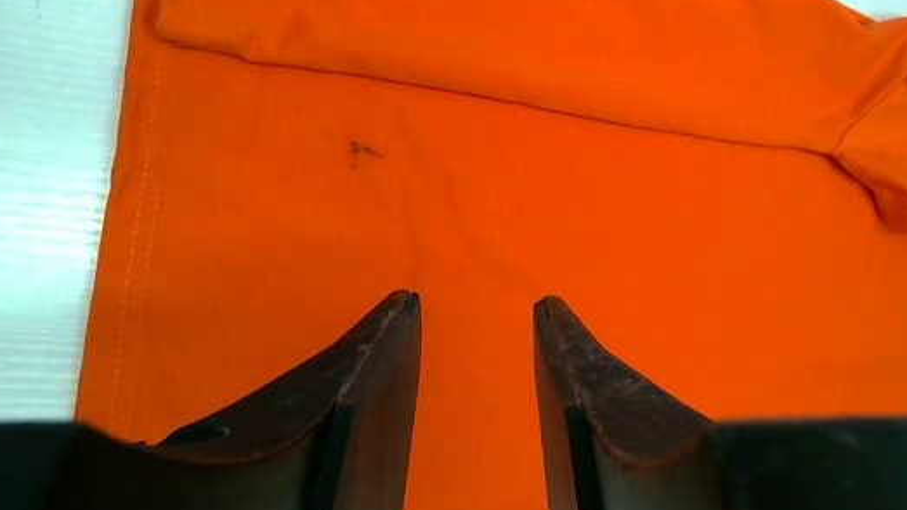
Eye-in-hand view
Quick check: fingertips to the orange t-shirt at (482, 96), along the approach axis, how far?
17.3cm
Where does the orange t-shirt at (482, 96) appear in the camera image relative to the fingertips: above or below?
above
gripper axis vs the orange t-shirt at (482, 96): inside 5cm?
nope
